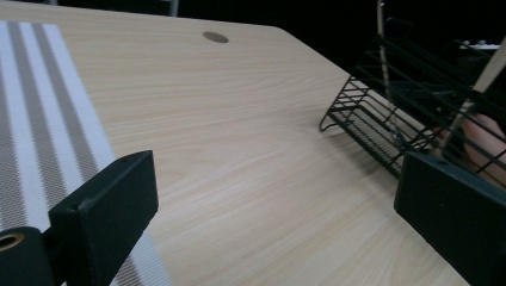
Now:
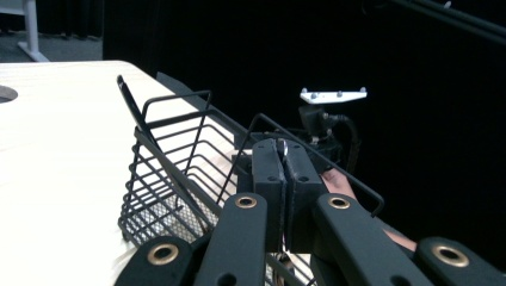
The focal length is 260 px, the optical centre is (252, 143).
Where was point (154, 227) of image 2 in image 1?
[337, 129]
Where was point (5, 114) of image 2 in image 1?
[228, 49]
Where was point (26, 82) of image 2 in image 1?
[230, 33]
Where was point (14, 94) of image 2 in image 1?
[226, 39]
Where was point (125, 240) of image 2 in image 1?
[321, 130]
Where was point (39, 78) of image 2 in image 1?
[235, 31]
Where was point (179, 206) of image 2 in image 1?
[352, 121]
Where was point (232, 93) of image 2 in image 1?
hidden
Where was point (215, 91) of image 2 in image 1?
hidden
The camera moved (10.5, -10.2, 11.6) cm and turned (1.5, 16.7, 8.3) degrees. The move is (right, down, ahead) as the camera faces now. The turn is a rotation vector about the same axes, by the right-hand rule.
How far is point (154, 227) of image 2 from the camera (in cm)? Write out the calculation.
In image 1: (337, 129)
Lens distortion: small
Without the rotation = (337, 129) rotated by (-1.5, -16.7, -8.3) degrees = (256, 130)
Disparity in x = 256 − 154 = 102 px
Pixels from centre = 256 − 252 = 4 px
Depth = (focal length × move right − pixels from centre × move ahead) ÷ disparity = (260 × 10.5 − 4 × 11.6) ÷ 102 = (2730 − 46.4) ÷ 102 = 2683.6 ÷ 102 = 26.3 cm
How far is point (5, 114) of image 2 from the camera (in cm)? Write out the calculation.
In image 1: (228, 49)
Lens distortion: small
Without the rotation = (228, 49) rotated by (-1.5, -16.7, -8.3) degrees = (134, 60)
Disparity in x = 134 − 5 = 129 px
Pixels from centre = 134 − 252 = -118 px
Depth = (focal length × move right − pixels from centre × move ahead) ÷ disparity = (260 × 10.5 − (-118) × 11.6) ÷ 129 = (2730 − (-1368.8)) ÷ 129 = 4098.8 ÷ 129 = 31.8 cm
